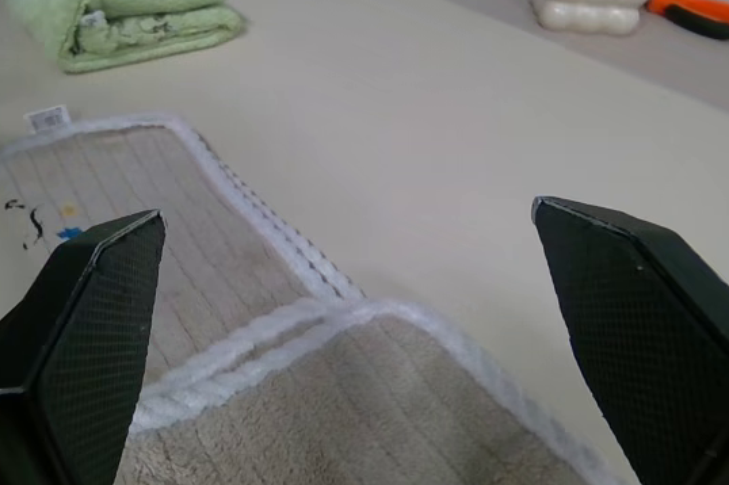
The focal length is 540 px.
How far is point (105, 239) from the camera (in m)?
0.078
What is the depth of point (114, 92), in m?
0.383
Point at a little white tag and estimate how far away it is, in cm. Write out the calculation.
Pixel: (46, 117)
Opposite edges: (29, 124), (68, 112)
Size in the image = √((68 - 29)² + (124 - 112)²) = 41 px
Physical size ≈ 2.5 cm
Distance from the camera = focal length × physical size / size in the image = 540 × 2.5 / 41 = 32.9 cm
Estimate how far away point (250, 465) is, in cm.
16.7
